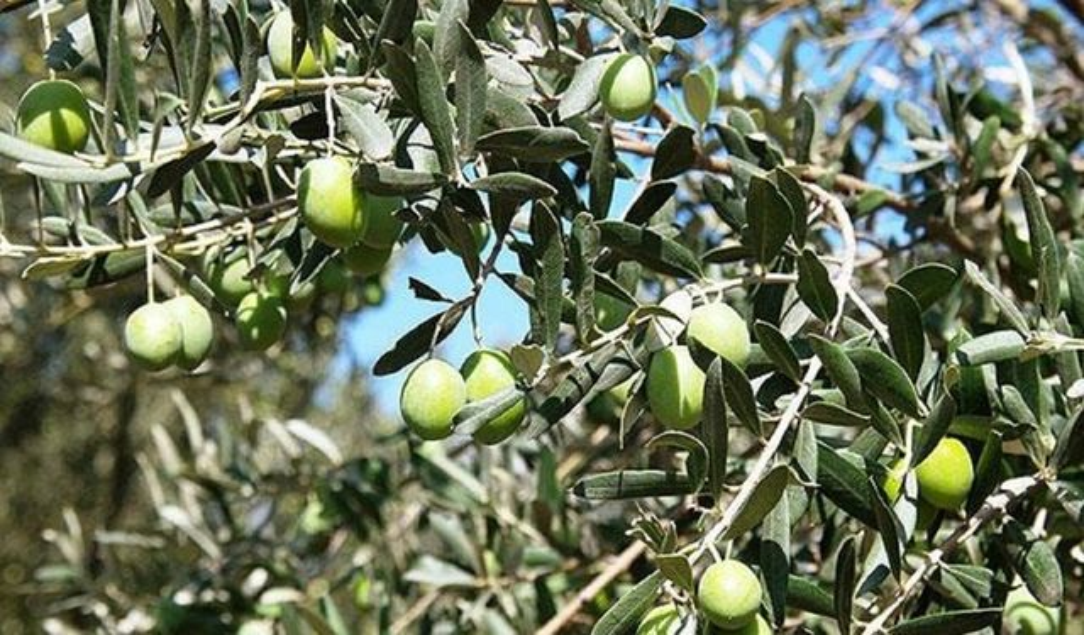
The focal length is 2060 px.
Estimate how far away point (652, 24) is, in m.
0.558
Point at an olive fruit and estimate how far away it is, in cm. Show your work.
Location: (331, 202)
Endpoints: (319, 160), (344, 248)
Size in pixels = sqrt((344 - 319)^2 + (248 - 160)^2) = 91 px
Physical size ≈ 2.2 cm
Depth = focal length * physical size / size in pixels = 2060 * 2.2 / 91 = 49.8 cm
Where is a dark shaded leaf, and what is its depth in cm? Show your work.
Location: (1042, 246)
Endpoints: (1025, 170), (1056, 315)
Size in pixels = sqrt((1056 - 1025)^2 + (315 - 170)^2) = 148 px
Physical size ≈ 4.0 cm
Depth = focal length * physical size / size in pixels = 2060 * 4.0 / 148 = 55.7 cm
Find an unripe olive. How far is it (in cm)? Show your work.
Location: (492, 383)
Endpoints: (481, 349), (503, 439)
Size in pixels = sqrt((503 - 481)^2 + (439 - 349)^2) = 93 px
Physical size ≈ 2.4 cm
Depth = focal length * physical size / size in pixels = 2060 * 2.4 / 93 = 53.2 cm
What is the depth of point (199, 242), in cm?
59.4
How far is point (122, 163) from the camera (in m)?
0.513
